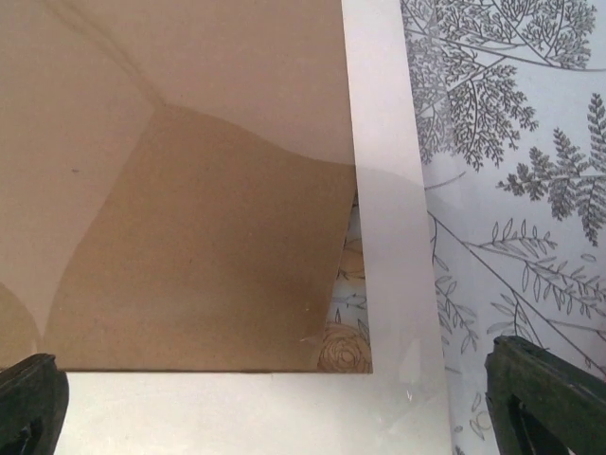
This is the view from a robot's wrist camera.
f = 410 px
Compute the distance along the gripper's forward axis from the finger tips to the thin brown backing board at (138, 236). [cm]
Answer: about 8.7 cm
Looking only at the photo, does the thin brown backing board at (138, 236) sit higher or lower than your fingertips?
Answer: higher
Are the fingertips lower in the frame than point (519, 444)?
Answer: no
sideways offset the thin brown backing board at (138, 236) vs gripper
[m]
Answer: left by 0.054 m
